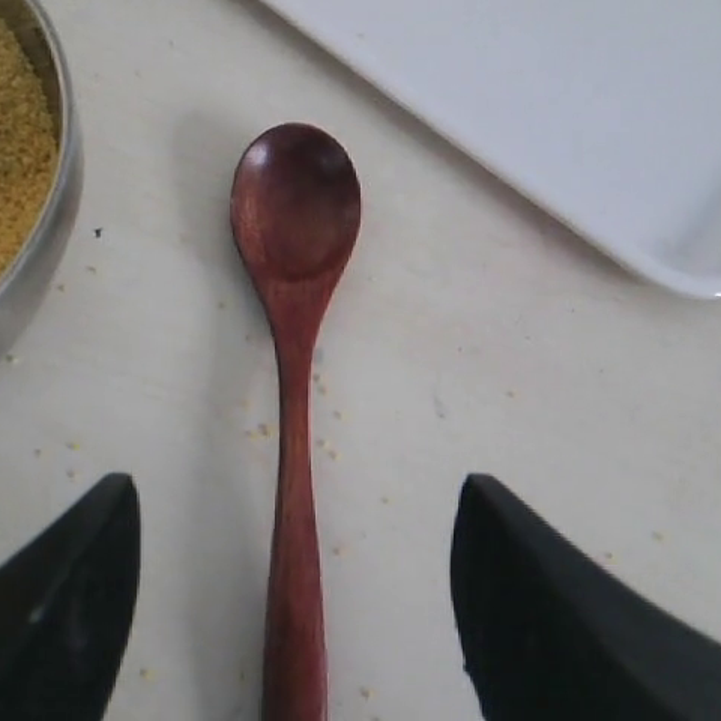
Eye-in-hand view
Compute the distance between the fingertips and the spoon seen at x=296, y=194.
~12.6 centimetres
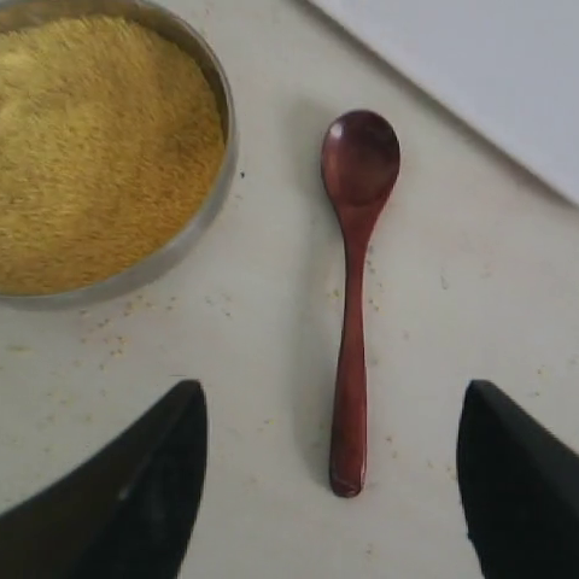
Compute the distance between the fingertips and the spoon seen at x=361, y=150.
~19.6 centimetres
